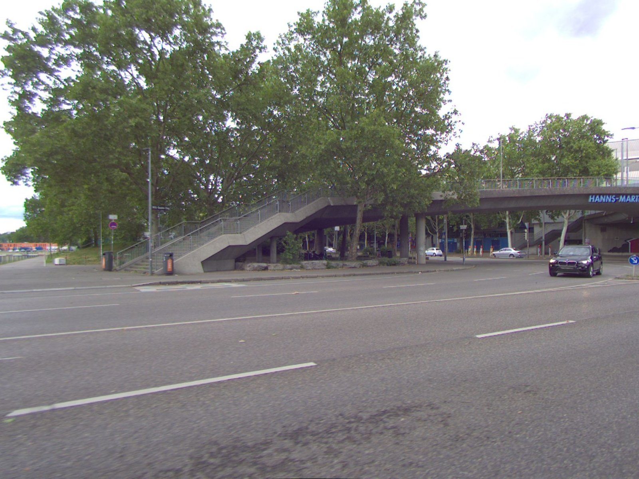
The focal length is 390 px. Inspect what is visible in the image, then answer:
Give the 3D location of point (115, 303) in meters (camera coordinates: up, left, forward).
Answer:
(-1.47, 4.82, 9.22)

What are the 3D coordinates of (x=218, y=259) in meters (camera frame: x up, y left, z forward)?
(-1.12, 5.86, 22.65)

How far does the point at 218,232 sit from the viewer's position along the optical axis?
22071 mm

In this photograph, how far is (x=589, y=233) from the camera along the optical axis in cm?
6304

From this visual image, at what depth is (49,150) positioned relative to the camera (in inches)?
755

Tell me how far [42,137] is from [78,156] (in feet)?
6.67

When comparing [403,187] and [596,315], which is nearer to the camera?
[596,315]

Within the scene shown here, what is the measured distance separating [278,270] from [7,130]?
679 inches

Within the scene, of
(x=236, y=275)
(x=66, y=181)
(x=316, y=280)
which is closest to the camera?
(x=316, y=280)

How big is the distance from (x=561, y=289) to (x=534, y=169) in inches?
2067

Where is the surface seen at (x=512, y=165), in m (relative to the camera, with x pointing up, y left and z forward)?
(11.12, -30.41, 62.25)

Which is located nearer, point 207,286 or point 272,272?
point 207,286

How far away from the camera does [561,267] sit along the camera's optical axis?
20.4 meters

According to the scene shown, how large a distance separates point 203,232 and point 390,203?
12.2m

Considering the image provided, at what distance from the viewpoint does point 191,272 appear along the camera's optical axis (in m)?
18.4

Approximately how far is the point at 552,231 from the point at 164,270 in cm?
7057

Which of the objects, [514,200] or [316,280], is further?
[514,200]

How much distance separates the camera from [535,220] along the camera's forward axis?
75.2 metres

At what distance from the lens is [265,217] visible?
79.6ft

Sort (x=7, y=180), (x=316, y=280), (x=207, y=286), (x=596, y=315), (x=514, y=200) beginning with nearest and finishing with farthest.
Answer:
(x=596, y=315) → (x=207, y=286) → (x=316, y=280) → (x=7, y=180) → (x=514, y=200)

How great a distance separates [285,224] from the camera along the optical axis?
1027 inches

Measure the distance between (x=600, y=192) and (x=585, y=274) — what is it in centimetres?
2116

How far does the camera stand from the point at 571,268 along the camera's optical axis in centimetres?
2006
